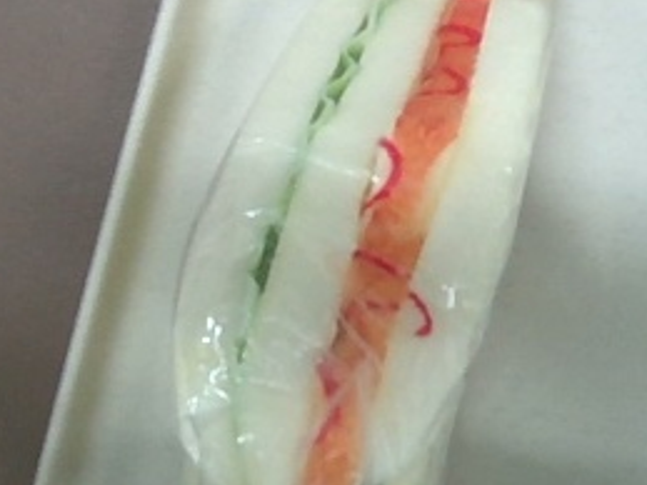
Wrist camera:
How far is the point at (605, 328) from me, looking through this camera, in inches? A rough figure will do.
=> 8 inches.
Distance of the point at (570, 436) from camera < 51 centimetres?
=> Yes.
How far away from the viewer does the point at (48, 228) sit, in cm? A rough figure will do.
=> 23 centimetres.
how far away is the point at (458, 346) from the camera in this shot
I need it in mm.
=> 150 millimetres.
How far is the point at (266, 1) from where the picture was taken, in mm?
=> 211 millimetres.
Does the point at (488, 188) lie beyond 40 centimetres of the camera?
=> No.
